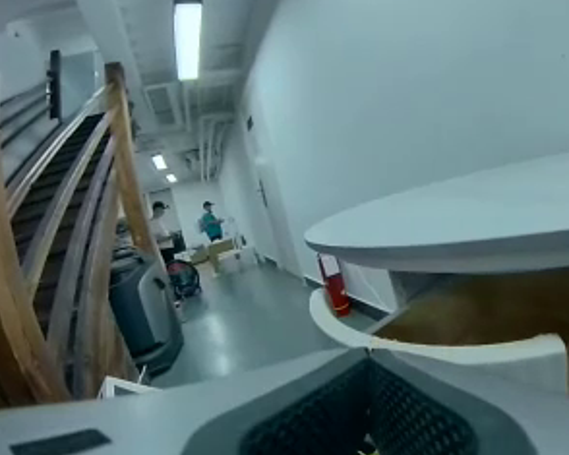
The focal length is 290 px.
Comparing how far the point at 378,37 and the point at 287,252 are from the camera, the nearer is the point at 378,37.
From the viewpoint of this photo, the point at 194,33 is 2.04 m away.
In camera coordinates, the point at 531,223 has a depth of 0.10 m.
